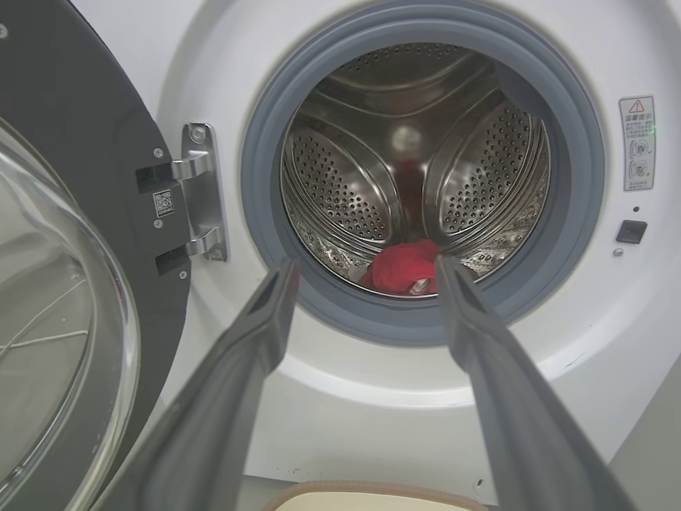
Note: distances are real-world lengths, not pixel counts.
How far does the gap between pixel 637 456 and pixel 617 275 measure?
527 mm

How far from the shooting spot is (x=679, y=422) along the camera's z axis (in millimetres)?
650

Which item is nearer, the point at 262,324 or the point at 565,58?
the point at 262,324

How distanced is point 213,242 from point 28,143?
17.8cm

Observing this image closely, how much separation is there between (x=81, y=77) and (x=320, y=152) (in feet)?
1.72

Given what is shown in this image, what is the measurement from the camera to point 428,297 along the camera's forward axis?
1.547 ft

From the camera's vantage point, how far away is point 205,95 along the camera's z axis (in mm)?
317

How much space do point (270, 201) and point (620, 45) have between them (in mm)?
326

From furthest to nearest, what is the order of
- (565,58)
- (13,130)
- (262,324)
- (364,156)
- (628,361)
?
(364,156), (628,361), (565,58), (13,130), (262,324)

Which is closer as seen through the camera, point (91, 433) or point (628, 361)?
point (91, 433)

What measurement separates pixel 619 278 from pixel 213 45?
437mm

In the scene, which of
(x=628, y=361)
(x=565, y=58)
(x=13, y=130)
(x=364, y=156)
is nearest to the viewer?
(x=13, y=130)

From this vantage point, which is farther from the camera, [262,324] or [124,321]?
[124,321]

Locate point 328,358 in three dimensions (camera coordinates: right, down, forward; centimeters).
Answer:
(-1.6, 12.9, 44.1)

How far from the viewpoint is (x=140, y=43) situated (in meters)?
0.29

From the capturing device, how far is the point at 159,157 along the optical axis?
0.944 feet

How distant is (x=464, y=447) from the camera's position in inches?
17.87

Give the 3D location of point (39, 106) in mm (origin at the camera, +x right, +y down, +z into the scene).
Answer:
(-177, -88, 211)

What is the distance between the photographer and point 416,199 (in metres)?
0.73

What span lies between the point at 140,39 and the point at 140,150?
0.10 m

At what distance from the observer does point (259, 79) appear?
0.30 metres

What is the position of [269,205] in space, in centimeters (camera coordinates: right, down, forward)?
(-7.1, -5.0, 35.8)

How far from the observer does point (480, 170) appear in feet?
2.24
